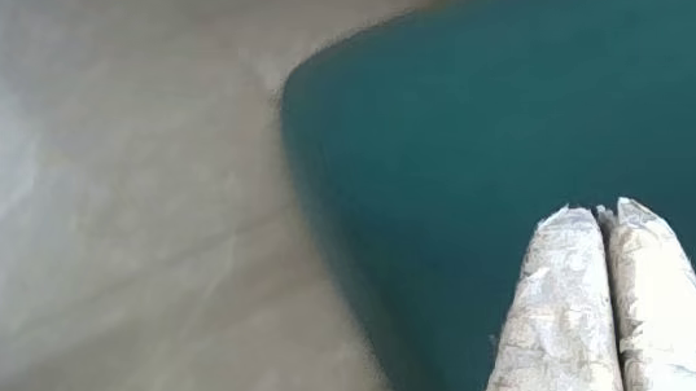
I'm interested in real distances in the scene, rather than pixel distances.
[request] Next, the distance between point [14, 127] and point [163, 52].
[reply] Going straight from point [14, 127] to point [163, 52] covers 287 mm.
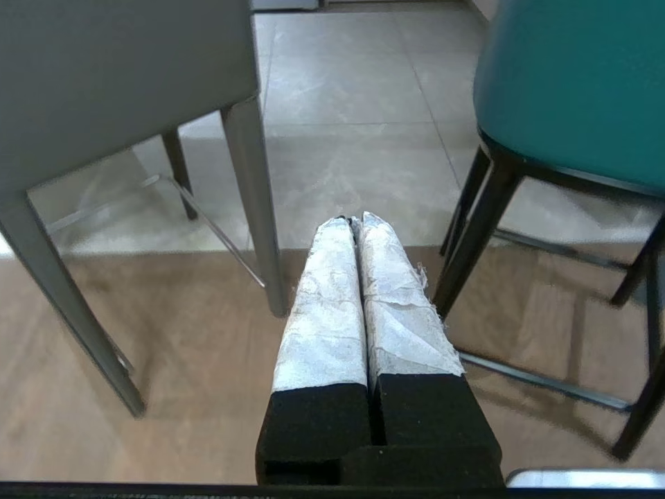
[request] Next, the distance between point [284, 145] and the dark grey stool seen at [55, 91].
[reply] Going straight from point [284, 145] to the dark grey stool seen at [55, 91] covers 1031 mm.
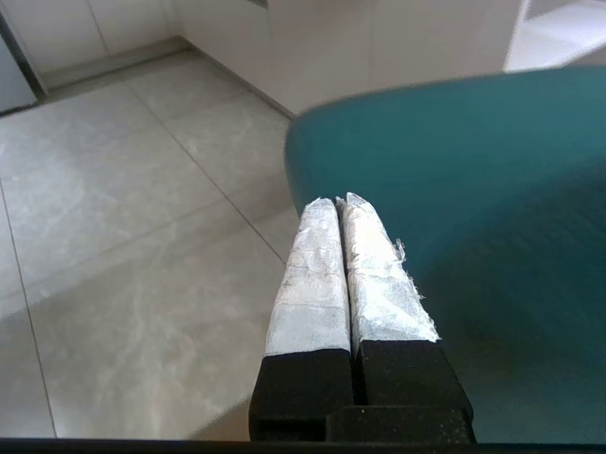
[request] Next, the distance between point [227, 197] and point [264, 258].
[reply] Going straight from point [227, 197] to point [264, 258] covers 289 mm.
